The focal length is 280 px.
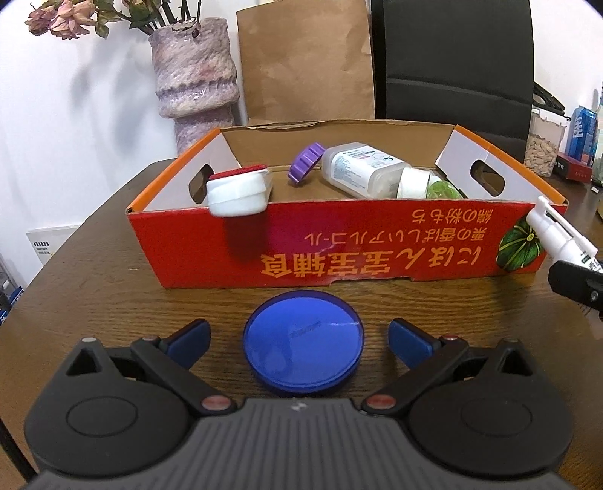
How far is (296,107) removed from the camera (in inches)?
15.00

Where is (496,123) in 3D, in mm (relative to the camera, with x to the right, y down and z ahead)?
(295, -192, 314)

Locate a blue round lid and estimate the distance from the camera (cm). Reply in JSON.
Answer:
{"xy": [303, 342], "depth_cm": 14.4}

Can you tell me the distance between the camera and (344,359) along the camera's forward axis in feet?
0.440

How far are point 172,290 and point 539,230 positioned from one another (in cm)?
26.3

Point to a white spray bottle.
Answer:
(561, 235)

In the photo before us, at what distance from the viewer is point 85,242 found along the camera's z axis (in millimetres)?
271

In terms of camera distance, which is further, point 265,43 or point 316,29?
point 265,43

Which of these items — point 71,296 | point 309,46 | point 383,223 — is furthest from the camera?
point 309,46

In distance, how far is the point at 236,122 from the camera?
1.469 ft

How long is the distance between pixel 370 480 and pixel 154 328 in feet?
0.584

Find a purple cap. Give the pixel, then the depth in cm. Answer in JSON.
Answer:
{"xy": [306, 164], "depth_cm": 29.1}

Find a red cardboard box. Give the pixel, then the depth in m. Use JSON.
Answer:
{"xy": [339, 245], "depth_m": 0.167}

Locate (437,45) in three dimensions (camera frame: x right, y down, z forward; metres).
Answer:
(0.185, -0.278, 0.268)

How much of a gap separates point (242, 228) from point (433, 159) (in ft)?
1.017

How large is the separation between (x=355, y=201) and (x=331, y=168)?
15.6cm

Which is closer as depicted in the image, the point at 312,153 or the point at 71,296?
the point at 71,296

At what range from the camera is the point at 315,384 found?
0.125 metres

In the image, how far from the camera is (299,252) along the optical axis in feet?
0.563

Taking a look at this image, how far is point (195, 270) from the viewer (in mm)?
186

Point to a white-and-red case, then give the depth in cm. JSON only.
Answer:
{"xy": [237, 191], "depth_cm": 10.8}

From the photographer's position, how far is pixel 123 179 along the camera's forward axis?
55.0 centimetres
